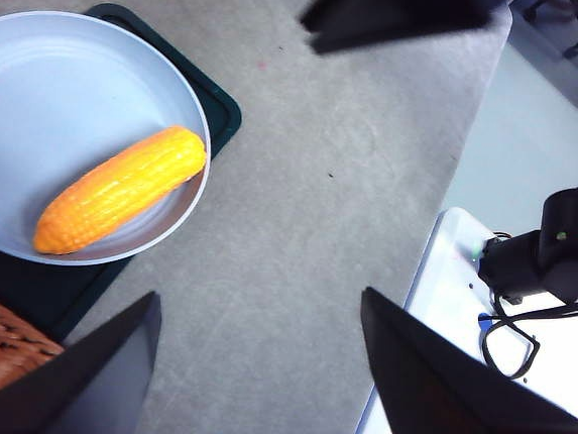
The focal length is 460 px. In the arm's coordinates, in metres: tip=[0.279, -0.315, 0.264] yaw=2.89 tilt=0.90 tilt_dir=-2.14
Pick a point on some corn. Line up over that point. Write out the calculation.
Corn: pixel (130, 182)
Going straight down, the gripper lands at: (140, 382)
Offset right in the picture ≈ -0.029 m
Offset up in the picture ≈ 0.127 m
Picture right, in the arm's axes = (cos(yaw), sin(yaw)) = (cos(2.89), sin(2.89)) = (-0.969, 0.249)
Picture up, in the arm's axes = (-sin(yaw), cos(yaw)) = (-0.249, -0.969)
Move = offset right × picture right + offset up × picture up = -0.029 × (-0.969, 0.249) + 0.127 × (-0.249, -0.969) = (-0.004, -0.130) m
Goal = tip + move = (0.279, -0.315) + (-0.004, -0.130) = (0.275, -0.445) m
Distance to move = √((-0.004)² + (-0.130)²) = 0.130 m
Lined up before the move (within 0.02 m)? 0.130 ≥ 0.02, so no
